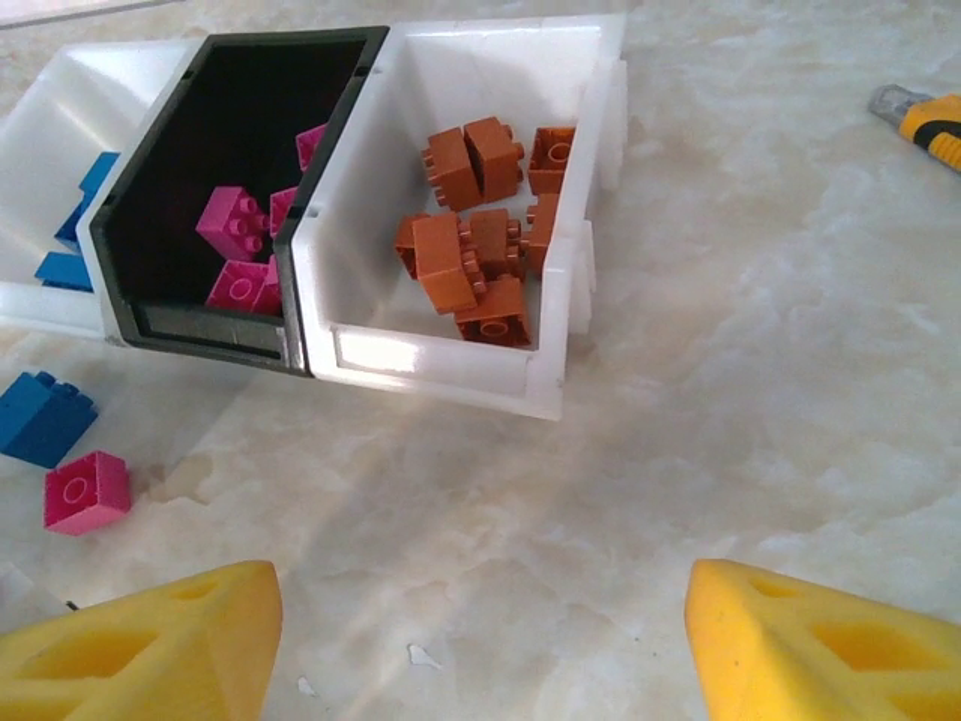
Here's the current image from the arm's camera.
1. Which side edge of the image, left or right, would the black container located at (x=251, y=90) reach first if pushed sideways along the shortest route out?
left
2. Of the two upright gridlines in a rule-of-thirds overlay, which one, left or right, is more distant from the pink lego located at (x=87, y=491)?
right
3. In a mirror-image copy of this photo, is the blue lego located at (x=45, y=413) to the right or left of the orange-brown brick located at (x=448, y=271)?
right
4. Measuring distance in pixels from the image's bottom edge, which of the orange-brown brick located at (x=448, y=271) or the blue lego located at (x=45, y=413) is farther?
the orange-brown brick
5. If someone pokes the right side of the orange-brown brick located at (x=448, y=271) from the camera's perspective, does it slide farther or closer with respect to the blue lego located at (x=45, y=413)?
closer
